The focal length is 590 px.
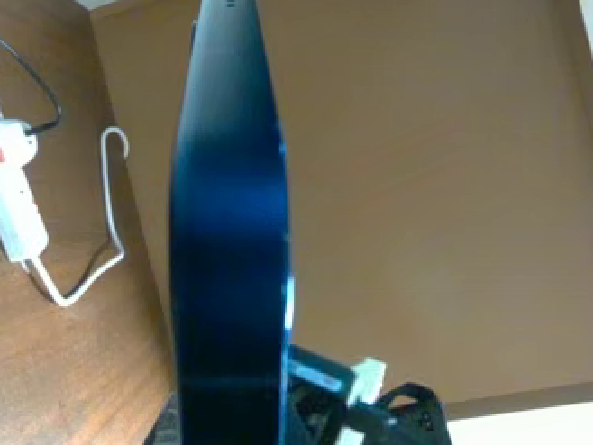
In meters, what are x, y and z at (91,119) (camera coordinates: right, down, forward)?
(-0.336, -0.168, 0.922)

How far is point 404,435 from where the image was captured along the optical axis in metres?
0.36

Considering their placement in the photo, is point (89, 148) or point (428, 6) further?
point (428, 6)

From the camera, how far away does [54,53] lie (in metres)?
0.85

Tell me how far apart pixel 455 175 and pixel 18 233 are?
25.91 inches

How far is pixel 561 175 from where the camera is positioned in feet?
3.08

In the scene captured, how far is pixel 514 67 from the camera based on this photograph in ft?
3.07

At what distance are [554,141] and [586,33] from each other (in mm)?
164

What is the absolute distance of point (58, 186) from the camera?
2.512ft

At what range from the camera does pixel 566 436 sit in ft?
5.41

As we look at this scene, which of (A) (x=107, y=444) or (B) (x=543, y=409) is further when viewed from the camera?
(B) (x=543, y=409)

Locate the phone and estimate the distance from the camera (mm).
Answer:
(233, 244), 57 mm

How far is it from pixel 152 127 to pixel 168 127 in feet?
0.10

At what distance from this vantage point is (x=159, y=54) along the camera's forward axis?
1029 mm

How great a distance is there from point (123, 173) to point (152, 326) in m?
0.27

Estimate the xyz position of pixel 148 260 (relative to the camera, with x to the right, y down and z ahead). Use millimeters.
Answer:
(-269, 68, 1041)

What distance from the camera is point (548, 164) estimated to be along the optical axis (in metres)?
0.94
